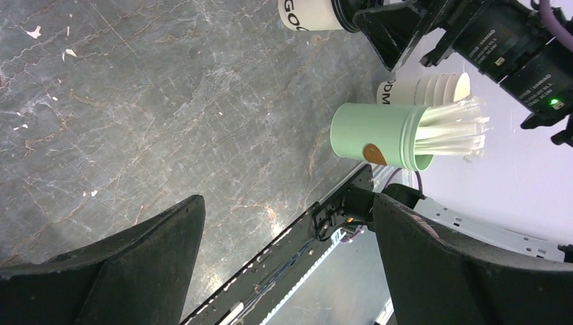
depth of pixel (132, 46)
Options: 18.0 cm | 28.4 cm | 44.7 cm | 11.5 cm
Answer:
28.4 cm
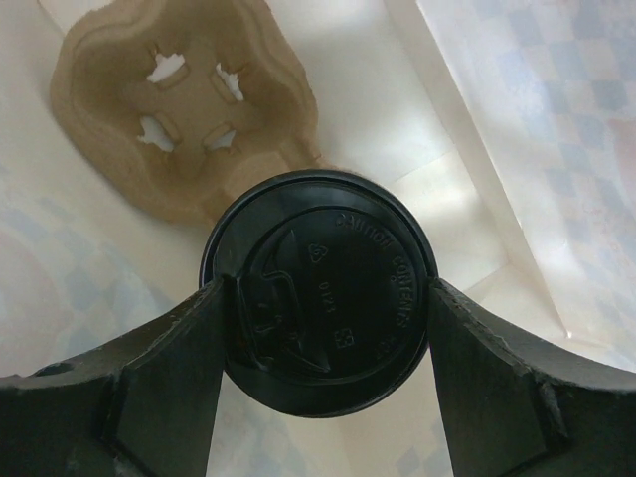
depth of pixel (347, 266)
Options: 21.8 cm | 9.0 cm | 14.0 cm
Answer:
14.0 cm
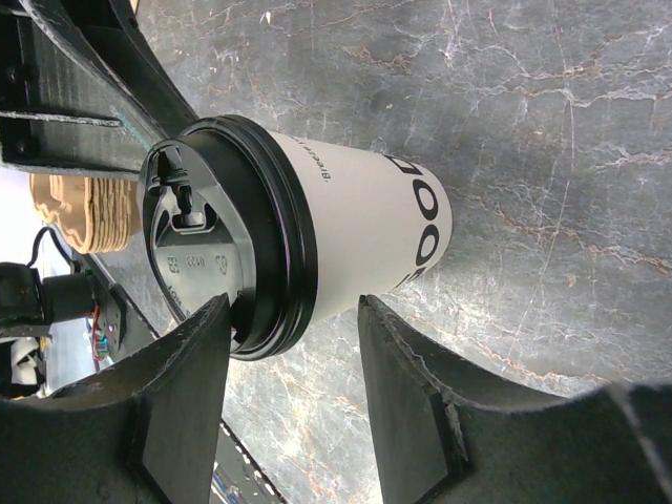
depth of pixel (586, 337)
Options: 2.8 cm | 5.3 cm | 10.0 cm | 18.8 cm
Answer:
18.8 cm
